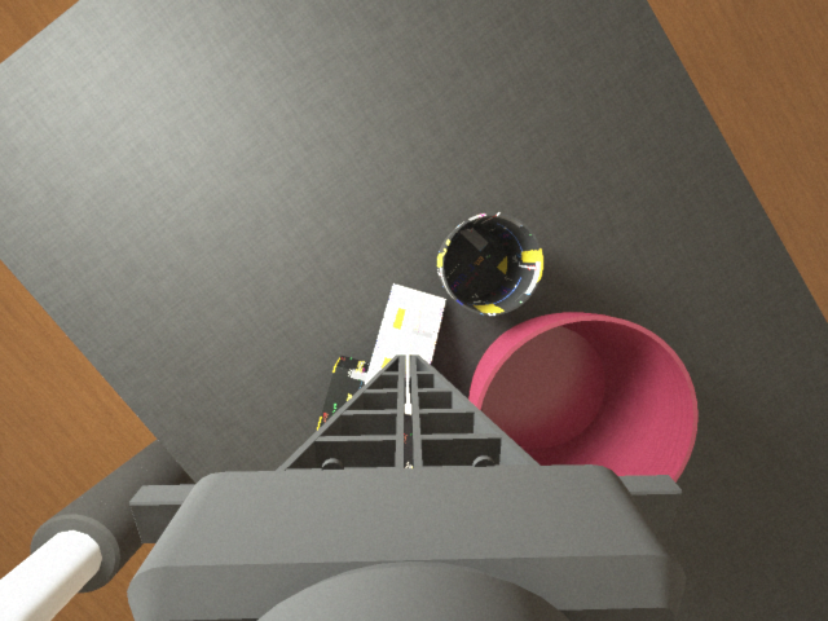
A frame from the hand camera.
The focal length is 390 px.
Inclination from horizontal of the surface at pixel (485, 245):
0 degrees
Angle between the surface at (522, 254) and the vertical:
3 degrees
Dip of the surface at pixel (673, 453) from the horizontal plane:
88 degrees
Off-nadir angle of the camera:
8 degrees
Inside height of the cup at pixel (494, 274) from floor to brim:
81 millimetres
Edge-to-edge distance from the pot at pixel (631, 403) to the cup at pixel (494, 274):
19 millimetres
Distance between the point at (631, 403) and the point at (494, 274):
184 millimetres
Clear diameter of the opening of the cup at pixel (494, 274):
77 millimetres
